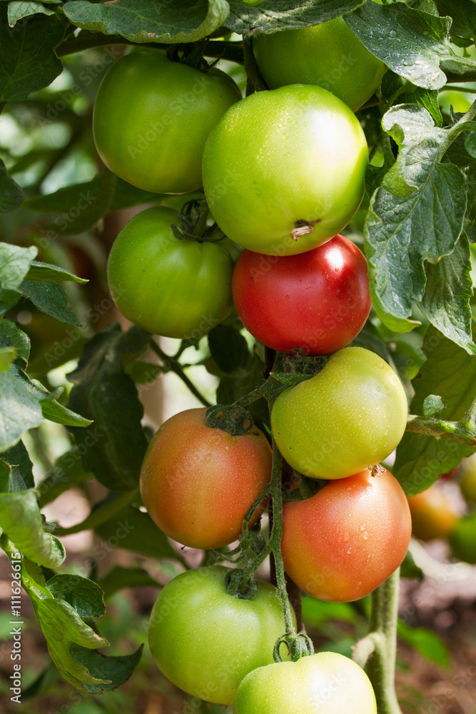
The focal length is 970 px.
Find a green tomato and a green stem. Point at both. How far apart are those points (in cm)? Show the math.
Green tomato: at (285, 169), depth ≈ 41.7 cm
Green stem: at (277, 537), depth ≈ 47.7 cm
Gap in the image plane ≈ 16.9 cm
Depth gap = 47.7 - 41.7 = 6.0 cm
Distance = √(gap in the image plane² + depth gap²) = √(16.9² + 6.0²) = 17.9 cm
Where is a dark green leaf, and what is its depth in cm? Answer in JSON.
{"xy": [411, 215], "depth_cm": 42.6}
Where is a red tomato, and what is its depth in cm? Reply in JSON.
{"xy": [203, 480], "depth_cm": 49.5}
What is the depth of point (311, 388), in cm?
46.3
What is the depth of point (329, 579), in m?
0.476
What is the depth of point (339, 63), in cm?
45.8
